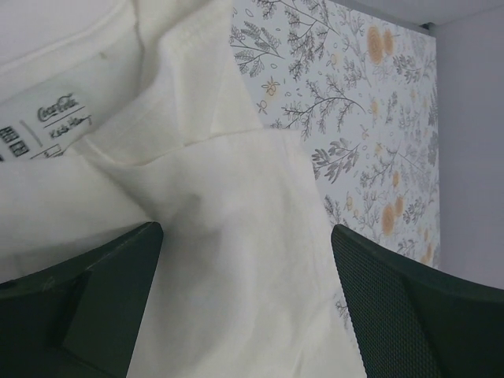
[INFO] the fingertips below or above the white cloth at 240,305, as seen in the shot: above
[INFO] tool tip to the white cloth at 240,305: 0.058 metres
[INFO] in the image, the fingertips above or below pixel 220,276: above
